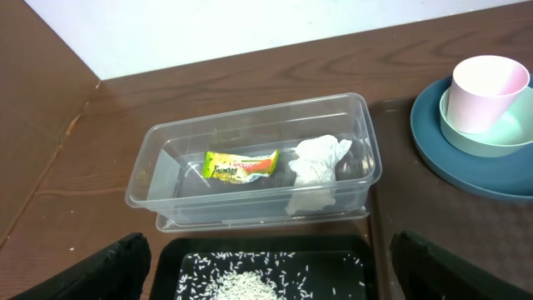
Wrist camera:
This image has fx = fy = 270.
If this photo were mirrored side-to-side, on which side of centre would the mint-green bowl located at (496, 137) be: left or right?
Left.
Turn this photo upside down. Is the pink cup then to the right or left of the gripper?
Left.
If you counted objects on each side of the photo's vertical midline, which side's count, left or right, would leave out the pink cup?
Left.
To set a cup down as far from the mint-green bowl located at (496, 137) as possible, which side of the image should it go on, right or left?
Left.
